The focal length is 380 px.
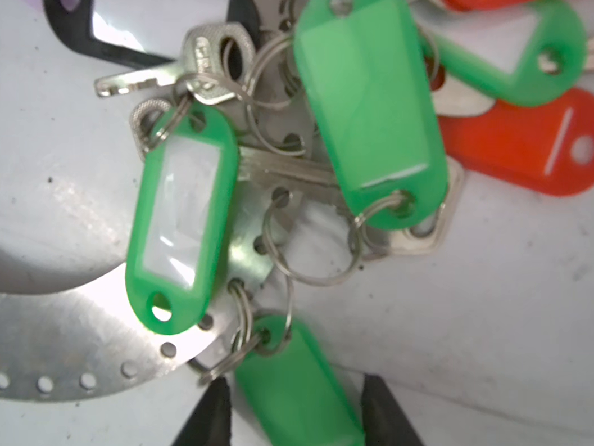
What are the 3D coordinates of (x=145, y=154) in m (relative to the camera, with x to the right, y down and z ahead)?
(-0.034, -0.015, 0.083)

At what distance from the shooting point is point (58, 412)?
4.34 inches

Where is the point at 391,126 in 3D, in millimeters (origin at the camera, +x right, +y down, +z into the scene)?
(18, -18, 72)

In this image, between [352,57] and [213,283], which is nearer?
[352,57]

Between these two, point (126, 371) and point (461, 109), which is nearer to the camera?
point (461, 109)

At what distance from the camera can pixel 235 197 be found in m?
0.087

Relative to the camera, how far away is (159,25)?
0.254 feet

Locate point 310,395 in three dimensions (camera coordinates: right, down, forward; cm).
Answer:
(0.3, 3.9, 9.8)

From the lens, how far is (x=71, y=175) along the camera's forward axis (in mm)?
94

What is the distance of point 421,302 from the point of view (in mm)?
95

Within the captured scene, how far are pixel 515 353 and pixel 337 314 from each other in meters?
0.044

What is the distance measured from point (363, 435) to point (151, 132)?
8.5 cm

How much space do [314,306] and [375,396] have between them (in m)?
0.023

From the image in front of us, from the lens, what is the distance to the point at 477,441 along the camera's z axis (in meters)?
0.102

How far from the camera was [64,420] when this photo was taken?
111 millimetres

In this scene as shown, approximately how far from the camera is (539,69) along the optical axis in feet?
0.250

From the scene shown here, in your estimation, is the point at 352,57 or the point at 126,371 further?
the point at 126,371

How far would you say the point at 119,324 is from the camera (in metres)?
0.096

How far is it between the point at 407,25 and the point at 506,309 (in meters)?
0.067

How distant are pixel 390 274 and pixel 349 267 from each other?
11 millimetres

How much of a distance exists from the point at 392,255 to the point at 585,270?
0.045 metres
